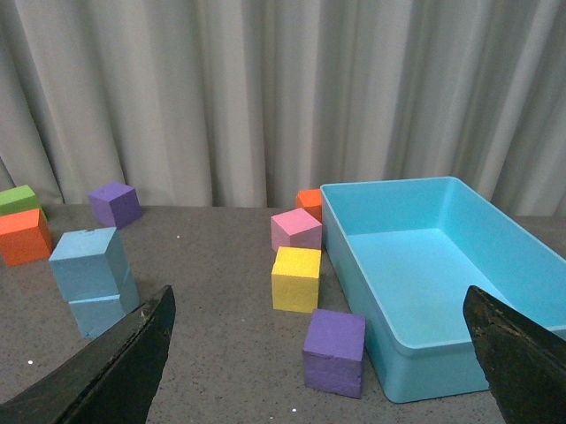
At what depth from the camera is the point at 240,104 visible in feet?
2.01

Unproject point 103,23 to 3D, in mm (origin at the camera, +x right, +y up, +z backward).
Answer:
(-295, 316, -570)

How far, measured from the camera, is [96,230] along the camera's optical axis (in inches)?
15.96

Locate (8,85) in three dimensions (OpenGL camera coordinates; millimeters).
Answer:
(-471, 225, -598)

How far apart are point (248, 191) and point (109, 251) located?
0.35 meters

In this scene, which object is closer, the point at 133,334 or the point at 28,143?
the point at 133,334

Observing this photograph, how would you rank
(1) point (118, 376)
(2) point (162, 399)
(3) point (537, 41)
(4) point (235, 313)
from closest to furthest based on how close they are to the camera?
(1) point (118, 376), (2) point (162, 399), (4) point (235, 313), (3) point (537, 41)

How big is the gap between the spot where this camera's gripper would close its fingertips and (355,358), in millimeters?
263

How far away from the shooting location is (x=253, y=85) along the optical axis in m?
0.60

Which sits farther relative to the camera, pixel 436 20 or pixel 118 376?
pixel 436 20

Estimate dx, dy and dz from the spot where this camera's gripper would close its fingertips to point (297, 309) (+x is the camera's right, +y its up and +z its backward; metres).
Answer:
(0.011, -0.099, -0.360)

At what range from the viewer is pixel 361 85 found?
643 mm

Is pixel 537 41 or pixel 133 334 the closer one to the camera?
pixel 133 334

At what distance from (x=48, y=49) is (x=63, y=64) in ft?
0.09

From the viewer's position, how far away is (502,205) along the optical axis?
0.74m

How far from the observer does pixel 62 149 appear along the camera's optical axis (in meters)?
0.65

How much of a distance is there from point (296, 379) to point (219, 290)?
0.18 meters

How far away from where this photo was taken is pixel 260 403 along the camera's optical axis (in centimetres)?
35.6

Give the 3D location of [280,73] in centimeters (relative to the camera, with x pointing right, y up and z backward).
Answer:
(-0.5, 25.8, -63.3)

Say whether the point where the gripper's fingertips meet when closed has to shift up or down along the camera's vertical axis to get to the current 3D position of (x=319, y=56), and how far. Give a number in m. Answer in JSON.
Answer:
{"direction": "up", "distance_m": 0.289}

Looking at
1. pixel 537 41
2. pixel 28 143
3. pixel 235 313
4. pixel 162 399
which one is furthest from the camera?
pixel 28 143

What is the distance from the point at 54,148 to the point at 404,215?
2.194 ft

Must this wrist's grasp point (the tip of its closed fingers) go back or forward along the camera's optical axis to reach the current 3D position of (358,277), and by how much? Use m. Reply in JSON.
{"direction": "forward", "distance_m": 0.301}

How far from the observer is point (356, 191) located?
22.76 inches

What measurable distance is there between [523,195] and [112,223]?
78.9cm

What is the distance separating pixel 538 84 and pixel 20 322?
88.5 cm

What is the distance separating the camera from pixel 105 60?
1.967 ft
